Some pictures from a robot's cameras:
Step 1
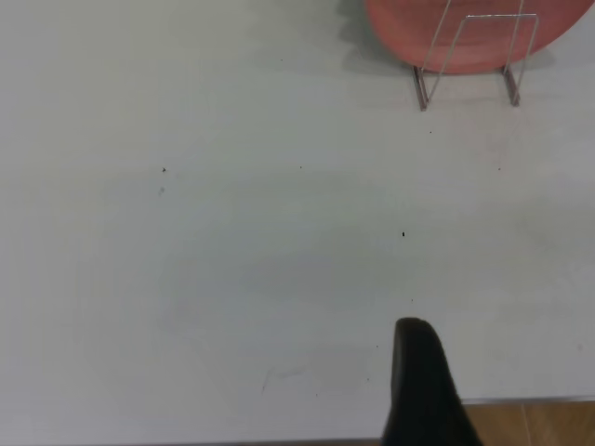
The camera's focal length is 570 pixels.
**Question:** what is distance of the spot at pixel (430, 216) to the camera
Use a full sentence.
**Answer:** The camera sees the spot at pixel (430, 216) at a depth of 48.2 cm.

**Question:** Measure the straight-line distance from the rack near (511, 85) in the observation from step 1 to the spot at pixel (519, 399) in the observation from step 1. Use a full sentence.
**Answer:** From the rack near (511, 85) in the observation from step 1 to the spot at pixel (519, 399) in the observation from step 1 it is 28.7 cm.

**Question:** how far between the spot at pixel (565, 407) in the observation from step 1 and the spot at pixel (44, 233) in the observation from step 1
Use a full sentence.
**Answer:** The Euclidean distance from the spot at pixel (565, 407) in the observation from step 1 to the spot at pixel (44, 233) in the observation from step 1 measures 43.1 cm.

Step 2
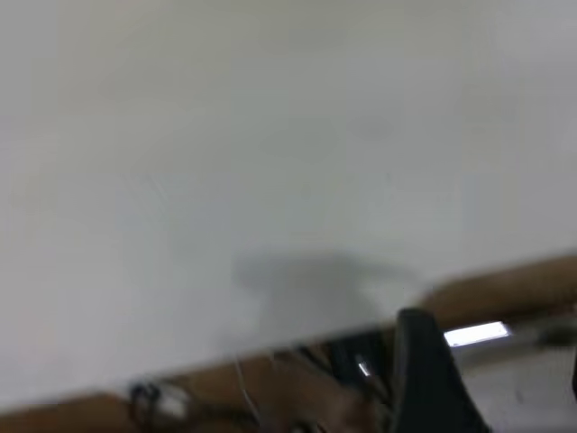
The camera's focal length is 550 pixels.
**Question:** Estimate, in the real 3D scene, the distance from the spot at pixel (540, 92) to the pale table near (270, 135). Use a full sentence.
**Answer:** The distance from the spot at pixel (540, 92) to the pale table near (270, 135) is 22.6 cm.

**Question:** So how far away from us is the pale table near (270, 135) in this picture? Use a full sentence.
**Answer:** In this image, the depth of the pale table near (270, 135) is roughly 47.2 cm.

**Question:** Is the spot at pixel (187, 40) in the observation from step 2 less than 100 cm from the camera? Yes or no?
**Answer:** yes

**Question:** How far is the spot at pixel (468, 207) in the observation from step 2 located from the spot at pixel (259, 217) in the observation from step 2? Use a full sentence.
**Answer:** As the crow flies, the spot at pixel (468, 207) in the observation from step 2 to the spot at pixel (259, 217) in the observation from step 2 is 17.4 cm.

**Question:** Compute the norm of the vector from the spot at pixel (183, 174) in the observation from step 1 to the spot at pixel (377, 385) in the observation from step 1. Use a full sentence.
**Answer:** The spot at pixel (183, 174) in the observation from step 1 and the spot at pixel (377, 385) in the observation from step 1 are 24.5 cm apart.

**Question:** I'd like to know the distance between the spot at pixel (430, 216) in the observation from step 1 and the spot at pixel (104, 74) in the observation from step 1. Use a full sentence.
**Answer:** distance from the spot at pixel (430, 216) in the observation from step 1 to the spot at pixel (104, 74) in the observation from step 1 is roughly 33.8 cm

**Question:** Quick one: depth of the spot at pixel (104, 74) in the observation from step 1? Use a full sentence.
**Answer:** In camera coordinates, the spot at pixel (104, 74) in the observation from step 1 has a depth of 55.5 cm.

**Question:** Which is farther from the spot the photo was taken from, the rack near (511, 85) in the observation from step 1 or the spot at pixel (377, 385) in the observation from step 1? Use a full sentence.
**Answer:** Given the rack near (511, 85) in the observation from step 1 and the spot at pixel (377, 385) in the observation from step 1, the farther one from the lens is the rack near (511, 85) in the observation from step 1.

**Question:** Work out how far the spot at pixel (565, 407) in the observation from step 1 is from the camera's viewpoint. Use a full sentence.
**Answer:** Along the camera's viewing axis, the spot at pixel (565, 407) in the observation from step 1 is 41.4 cm out.

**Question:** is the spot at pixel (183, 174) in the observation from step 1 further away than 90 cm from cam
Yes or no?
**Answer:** no

